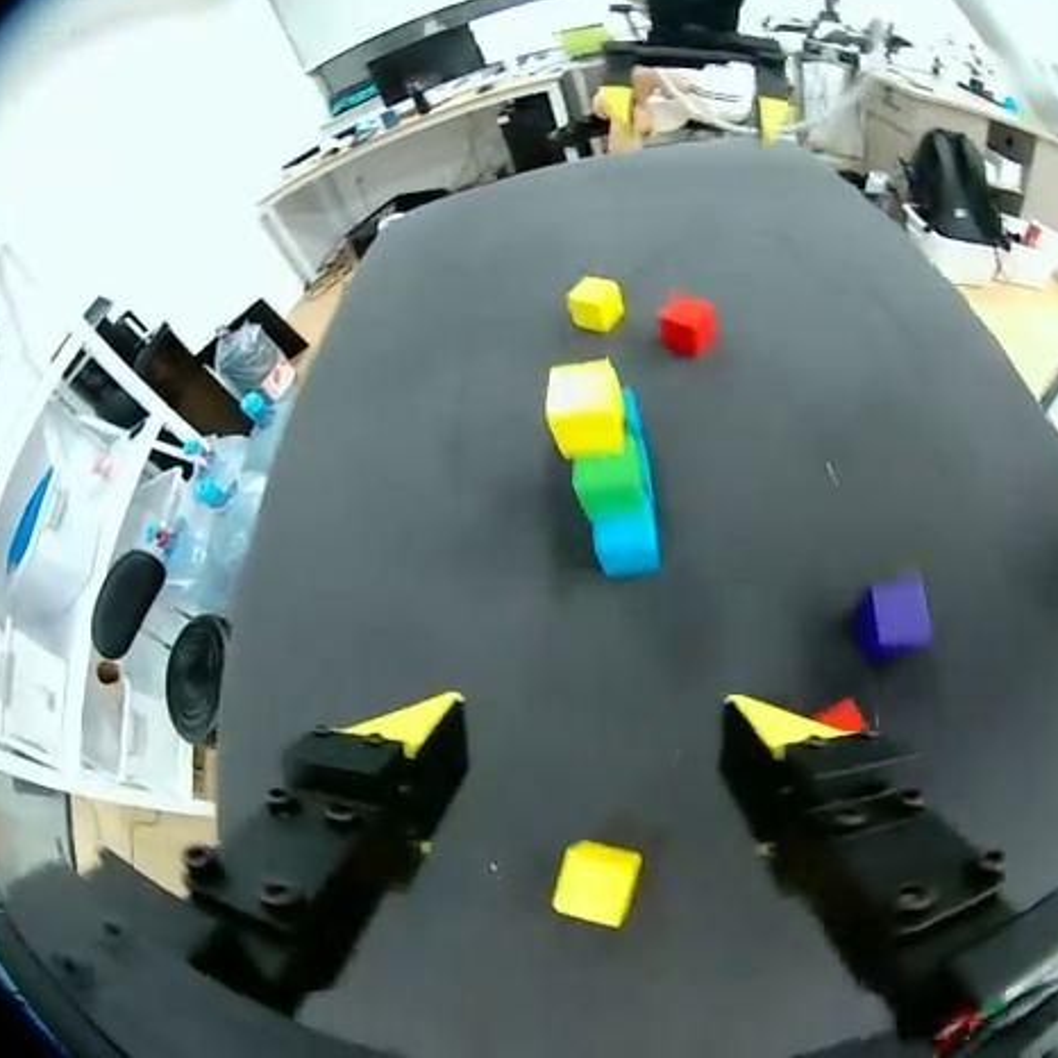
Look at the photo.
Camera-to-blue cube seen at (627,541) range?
about 24 centimetres
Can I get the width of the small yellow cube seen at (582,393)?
about 3 centimetres
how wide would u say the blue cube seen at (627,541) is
about 3 centimetres
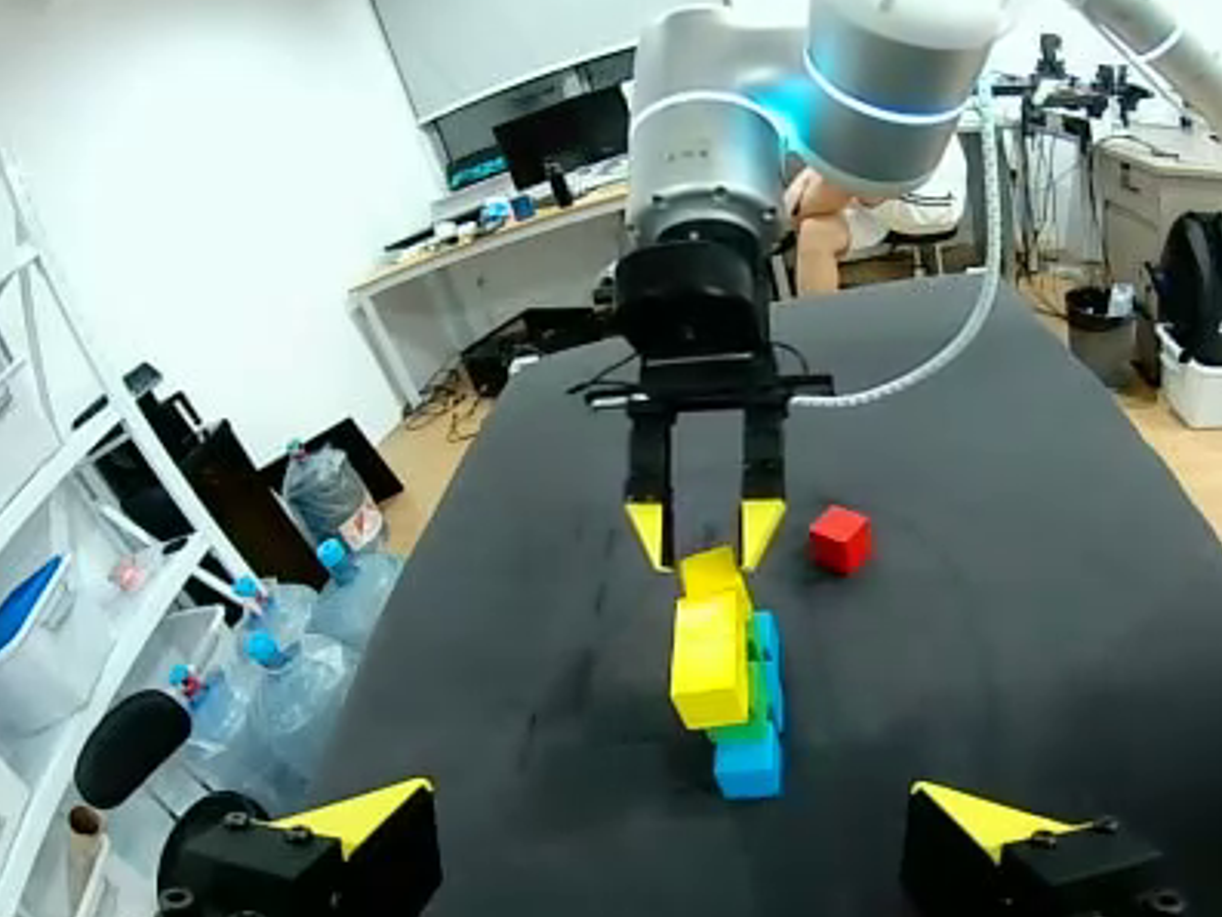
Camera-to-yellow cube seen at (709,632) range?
about 31 centimetres
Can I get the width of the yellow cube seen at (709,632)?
about 3 centimetres
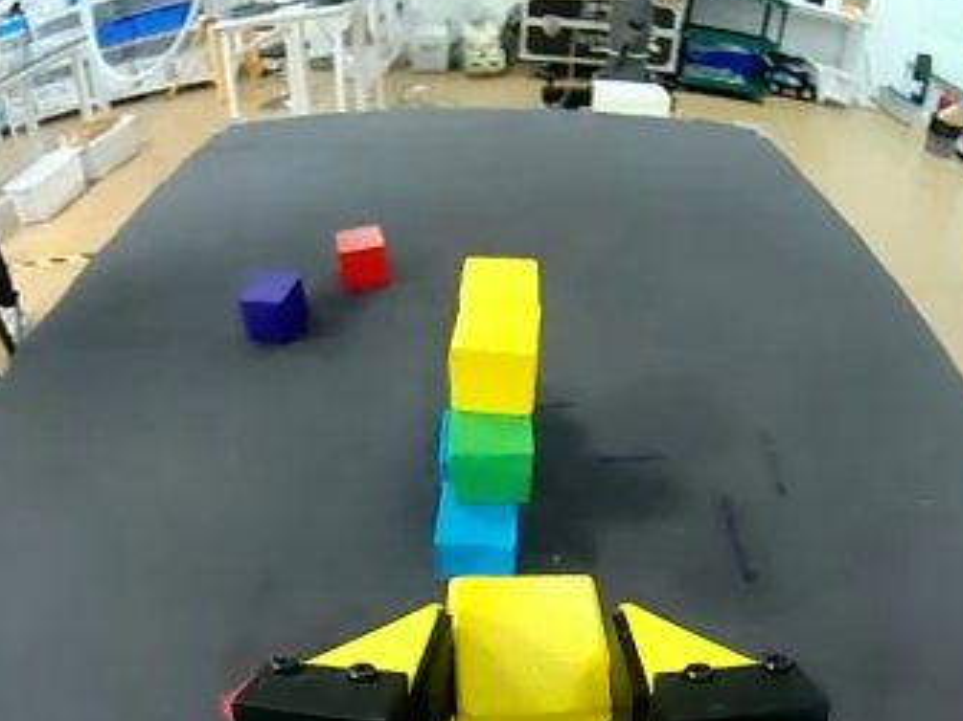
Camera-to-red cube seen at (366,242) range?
about 37 centimetres
